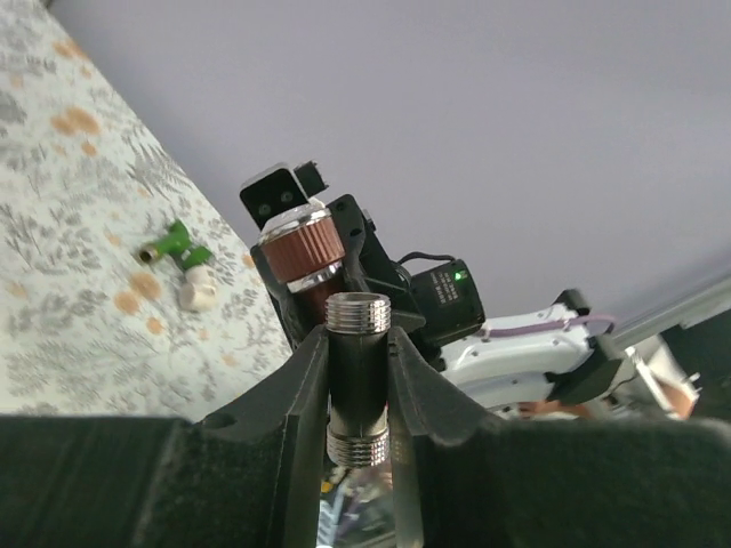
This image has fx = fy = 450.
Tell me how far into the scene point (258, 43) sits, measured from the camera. 691 millimeters
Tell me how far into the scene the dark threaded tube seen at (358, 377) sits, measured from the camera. 122 millimeters
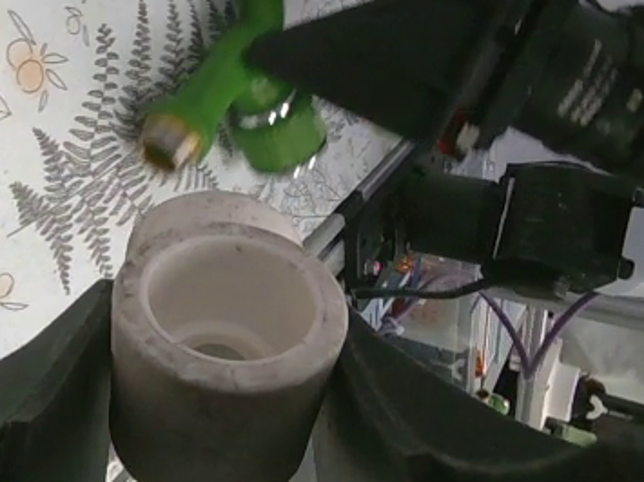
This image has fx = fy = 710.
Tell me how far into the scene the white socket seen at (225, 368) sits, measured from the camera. 99 millimeters
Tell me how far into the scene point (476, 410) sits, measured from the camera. 86 millimeters
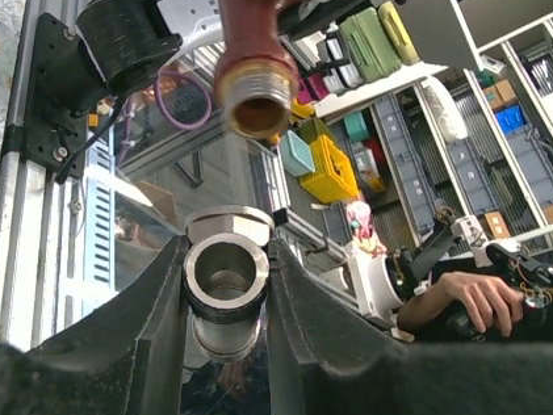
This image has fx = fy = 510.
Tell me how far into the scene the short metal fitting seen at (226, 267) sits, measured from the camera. 131 millimeters
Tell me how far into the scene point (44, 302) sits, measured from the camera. 420 millimeters
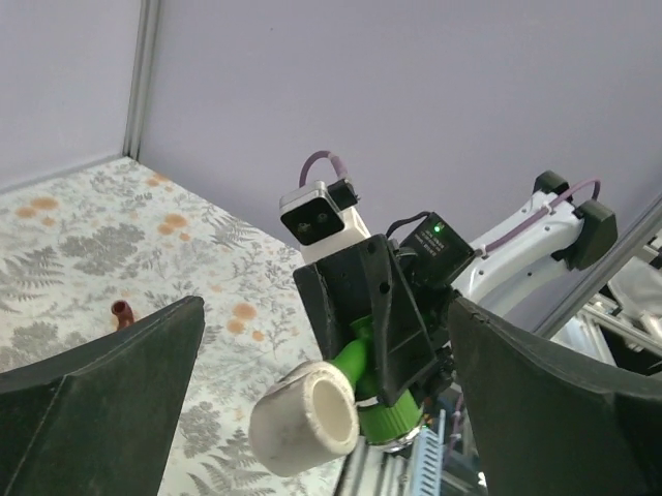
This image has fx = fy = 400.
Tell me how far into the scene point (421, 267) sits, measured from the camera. 372 millimeters
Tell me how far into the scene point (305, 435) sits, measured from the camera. 144 millimeters
